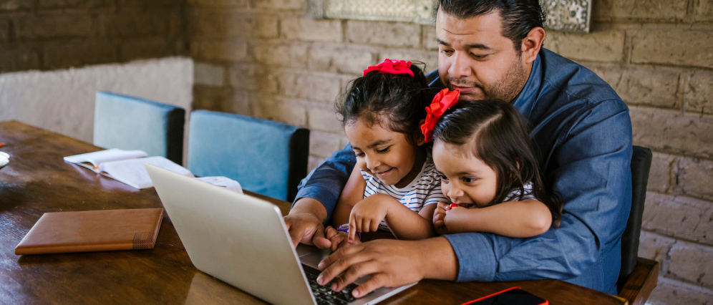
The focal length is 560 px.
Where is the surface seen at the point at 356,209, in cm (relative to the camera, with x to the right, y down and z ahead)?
(0, 11, 106)

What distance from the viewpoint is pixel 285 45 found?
290 cm

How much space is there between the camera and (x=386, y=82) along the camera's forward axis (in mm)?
1280

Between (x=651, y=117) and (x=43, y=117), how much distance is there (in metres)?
2.70

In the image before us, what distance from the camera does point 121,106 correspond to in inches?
85.7

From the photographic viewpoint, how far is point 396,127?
1249 millimetres

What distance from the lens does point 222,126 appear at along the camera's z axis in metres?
1.85

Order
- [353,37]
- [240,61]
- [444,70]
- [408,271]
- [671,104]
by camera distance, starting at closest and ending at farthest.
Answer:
1. [408,271]
2. [444,70]
3. [671,104]
4. [353,37]
5. [240,61]

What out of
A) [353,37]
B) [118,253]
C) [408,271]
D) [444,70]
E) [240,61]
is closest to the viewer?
[408,271]

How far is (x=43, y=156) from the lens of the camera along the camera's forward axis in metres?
1.79

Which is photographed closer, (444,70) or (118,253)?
(118,253)

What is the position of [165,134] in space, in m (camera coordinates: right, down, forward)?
(-0.69, -0.06, 2.01)

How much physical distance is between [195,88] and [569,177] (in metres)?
2.69

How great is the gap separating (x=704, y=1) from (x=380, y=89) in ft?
3.84

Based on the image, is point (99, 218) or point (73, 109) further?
point (73, 109)

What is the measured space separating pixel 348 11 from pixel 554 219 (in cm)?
180

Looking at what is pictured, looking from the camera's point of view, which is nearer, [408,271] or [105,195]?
[408,271]

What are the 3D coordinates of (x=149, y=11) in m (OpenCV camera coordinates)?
(-1.13, -0.77, 3.06)

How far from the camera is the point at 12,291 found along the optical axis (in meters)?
0.94

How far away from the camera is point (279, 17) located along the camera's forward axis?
114 inches

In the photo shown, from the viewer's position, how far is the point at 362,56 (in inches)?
103

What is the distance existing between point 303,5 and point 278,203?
162 centimetres

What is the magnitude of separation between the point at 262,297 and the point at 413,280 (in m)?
0.25
